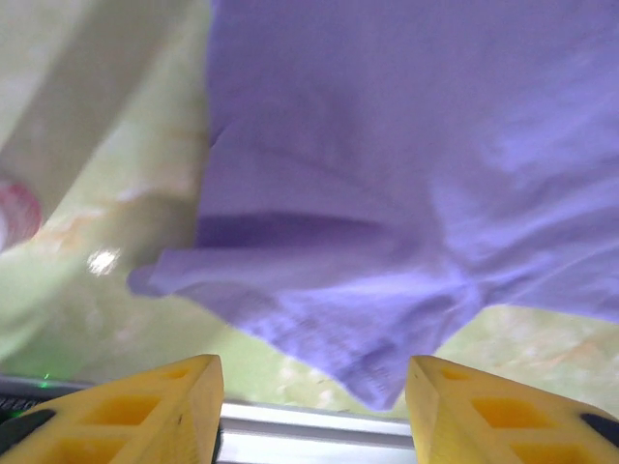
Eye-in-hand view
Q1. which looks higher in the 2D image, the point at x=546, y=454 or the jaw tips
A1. In the 2D image, the jaw tips appear higher than the point at x=546, y=454.

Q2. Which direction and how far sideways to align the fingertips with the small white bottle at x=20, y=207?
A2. 11.9 cm left, more or less.

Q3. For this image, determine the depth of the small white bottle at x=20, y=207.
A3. Maybe 15.2 cm.

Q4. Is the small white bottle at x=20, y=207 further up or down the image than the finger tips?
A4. In the image, the small white bottle at x=20, y=207 appears further up.

